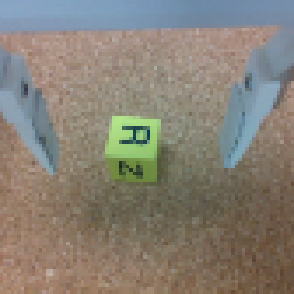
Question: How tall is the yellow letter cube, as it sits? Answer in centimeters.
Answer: 3.5 cm

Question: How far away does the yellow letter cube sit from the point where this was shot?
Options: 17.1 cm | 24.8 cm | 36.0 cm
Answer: 24.8 cm

